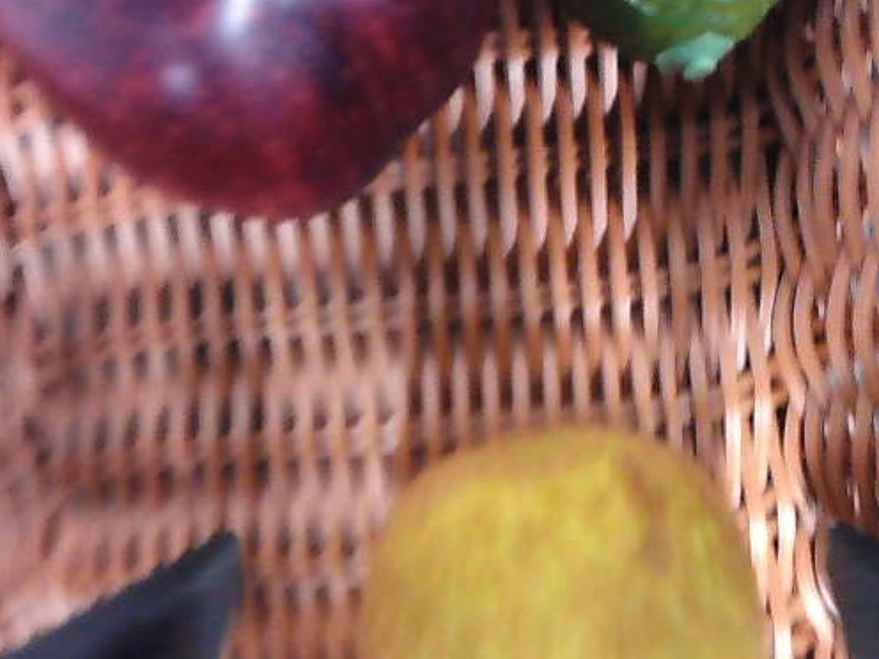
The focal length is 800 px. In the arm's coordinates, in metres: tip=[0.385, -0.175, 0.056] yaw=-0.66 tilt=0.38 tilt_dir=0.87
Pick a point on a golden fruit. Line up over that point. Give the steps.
Golden fruit: pixel (559, 612)
Spot straight below the gripper: (542, 550)
Offset right in the image ≈ 0.001 m
Offset up in the image ≈ -0.002 m
Image right, in the arm's axes = (cos(yaw), sin(yaw)) = (cos(-0.66), sin(-0.66)) = (0.790, -0.613)
Image up, in the arm's axes = (-sin(yaw), cos(yaw)) = (0.613, 0.790)
Move = offset right × image right + offset up × image up = 0.001 × (0.790, -0.613) + (-0.002) × (0.613, 0.790) = (0.000, -0.002) m
New position = tip + move = (0.385, -0.175) + (0.000, -0.002) = (0.385, -0.177) m
Length of the move = √(0.000² + (-0.002)²) = 0.002 m
Lined up already (within 0.02 m)? 0.002 < 0.02, so yes
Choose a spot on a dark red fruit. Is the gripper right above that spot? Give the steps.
Dark red fruit: pixel (224, 57)
Spot straight below the gripper: (542, 550)
Offset right in the image ≈ -0.034 m
Offset up in the image ≈ 0.061 m
Image right, in the arm's axes = (cos(yaw), sin(yaw)) = (cos(-0.66), sin(-0.66)) = (0.790, -0.613)
Image up, in the arm's axes = (-sin(yaw), cos(yaw)) = (0.613, 0.790)
Move = offset right × image right + offset up × image up = -0.034 × (0.790, -0.613) + 0.061 × (0.613, 0.790) = (0.011, 0.069) m
New position = tip + move = (0.385, -0.175) + (0.011, 0.069) = (0.396, -0.106) m
Length of the move = √(0.011² + 0.069²) = 0.070 m
Lined up (within 0.02 m)? 0.070 ≥ 0.02, so no
